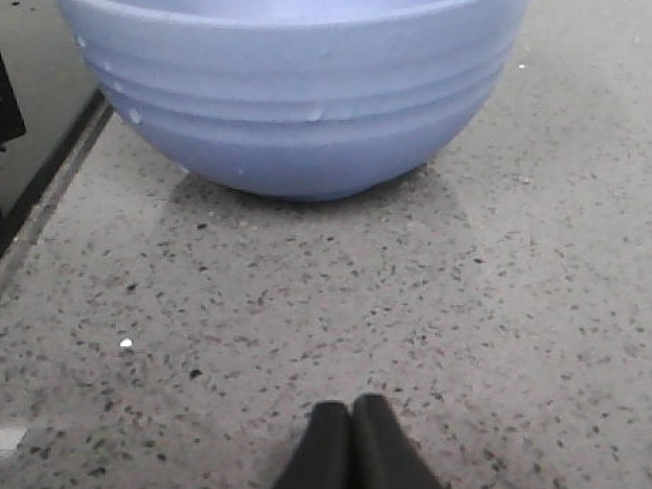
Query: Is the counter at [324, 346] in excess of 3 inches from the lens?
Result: Yes.
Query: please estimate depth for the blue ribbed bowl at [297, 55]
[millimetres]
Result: 165 millimetres.
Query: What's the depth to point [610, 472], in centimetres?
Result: 15 centimetres.
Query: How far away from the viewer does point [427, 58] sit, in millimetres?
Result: 174 millimetres.
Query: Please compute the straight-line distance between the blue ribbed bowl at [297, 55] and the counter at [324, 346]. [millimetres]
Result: 73 millimetres.
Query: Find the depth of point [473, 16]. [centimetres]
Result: 17 centimetres.
